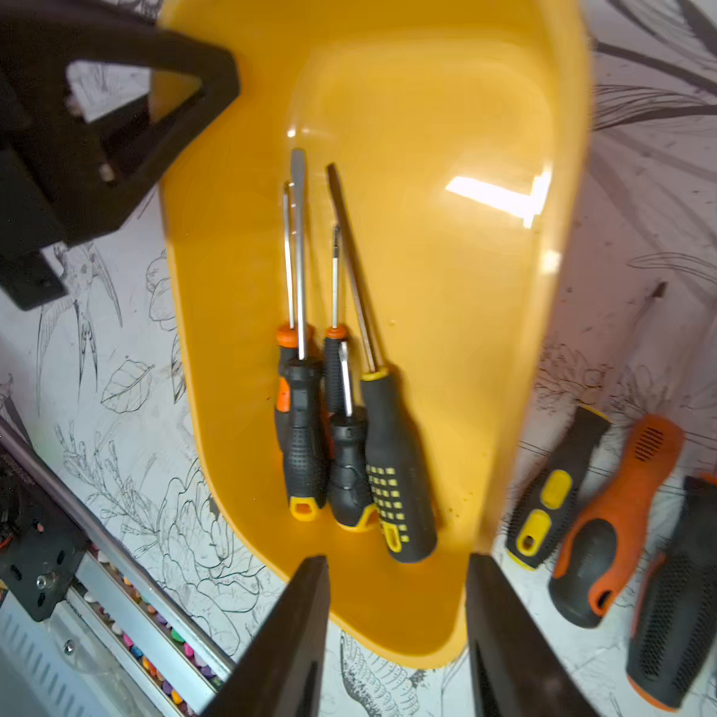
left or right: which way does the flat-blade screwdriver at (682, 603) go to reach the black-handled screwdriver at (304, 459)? left
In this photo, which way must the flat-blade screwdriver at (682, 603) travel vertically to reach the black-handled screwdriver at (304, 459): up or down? up
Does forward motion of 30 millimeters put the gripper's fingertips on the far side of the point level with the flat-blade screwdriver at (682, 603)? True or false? false
